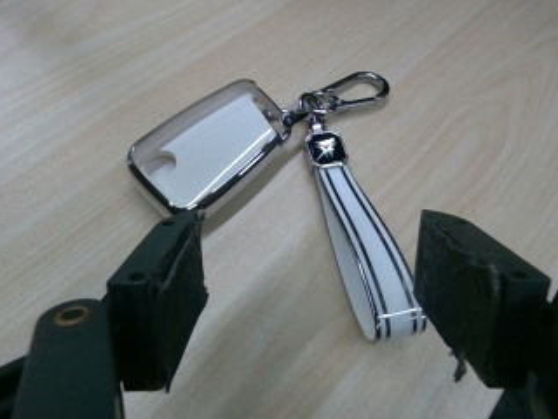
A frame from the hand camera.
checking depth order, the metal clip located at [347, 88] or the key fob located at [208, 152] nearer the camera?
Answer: key fob
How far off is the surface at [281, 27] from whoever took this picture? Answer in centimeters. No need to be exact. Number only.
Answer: 21
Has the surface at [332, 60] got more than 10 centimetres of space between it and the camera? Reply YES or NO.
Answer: YES.
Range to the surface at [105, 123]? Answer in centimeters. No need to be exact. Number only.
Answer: 17
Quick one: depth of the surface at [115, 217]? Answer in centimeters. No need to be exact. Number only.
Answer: 15
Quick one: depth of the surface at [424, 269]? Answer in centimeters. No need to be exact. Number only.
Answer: 9
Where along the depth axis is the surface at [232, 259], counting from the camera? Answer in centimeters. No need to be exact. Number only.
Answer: 14
